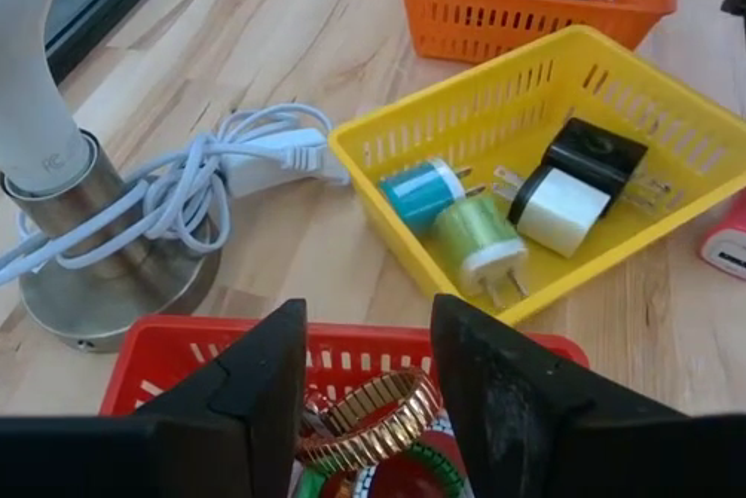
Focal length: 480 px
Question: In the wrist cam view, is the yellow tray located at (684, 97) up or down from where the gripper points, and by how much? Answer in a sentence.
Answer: In the eye-in-hand camera, the up/down gap between the gripper's aim and the yellow tray located at (684, 97) is 4.1 cm up.

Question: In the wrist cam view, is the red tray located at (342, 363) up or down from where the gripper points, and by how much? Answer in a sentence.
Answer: In the eye-in-hand camera, the up/down gap between the gripper's aim and the red tray located at (342, 363) is 4.6 cm down.

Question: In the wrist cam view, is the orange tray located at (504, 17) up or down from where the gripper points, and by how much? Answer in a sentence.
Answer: In the eye-in-hand camera, the up/down gap between the gripper's aim and the orange tray located at (504, 17) is 8.0 cm up.

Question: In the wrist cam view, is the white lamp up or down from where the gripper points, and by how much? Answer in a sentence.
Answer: In the eye-in-hand camera, the up/down gap between the gripper's aim and the white lamp is 3.4 cm up.

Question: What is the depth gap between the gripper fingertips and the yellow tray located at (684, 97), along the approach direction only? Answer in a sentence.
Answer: In the gripper's forward direction, the gap from the tips to the yellow tray located at (684, 97) measures 12.4 cm.

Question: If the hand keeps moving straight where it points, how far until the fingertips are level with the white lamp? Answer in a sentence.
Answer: The approach depth from the fingertips to the white lamp is about 7.0 cm.

